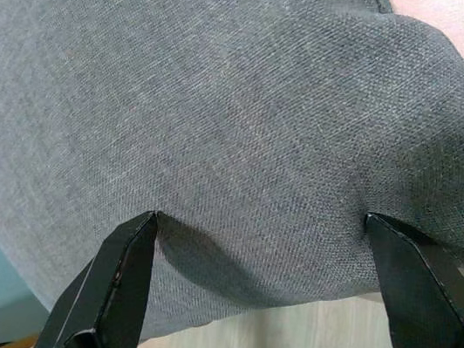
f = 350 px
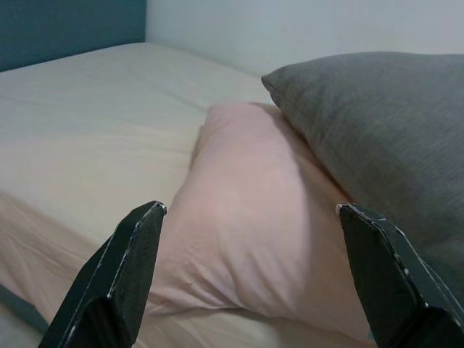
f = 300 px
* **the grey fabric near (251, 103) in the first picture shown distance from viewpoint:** 0.096 m
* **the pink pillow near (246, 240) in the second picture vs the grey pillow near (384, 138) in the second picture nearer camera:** the grey pillow
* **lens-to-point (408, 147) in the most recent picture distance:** 0.224 m
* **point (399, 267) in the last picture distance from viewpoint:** 0.073 m
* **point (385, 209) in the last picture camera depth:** 0.221 m
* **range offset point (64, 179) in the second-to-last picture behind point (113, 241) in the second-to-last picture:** 0.037 m
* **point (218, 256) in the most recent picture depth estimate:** 0.283 m
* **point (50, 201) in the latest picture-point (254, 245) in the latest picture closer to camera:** point (254, 245) in the latest picture
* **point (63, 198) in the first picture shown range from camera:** 0.129 m
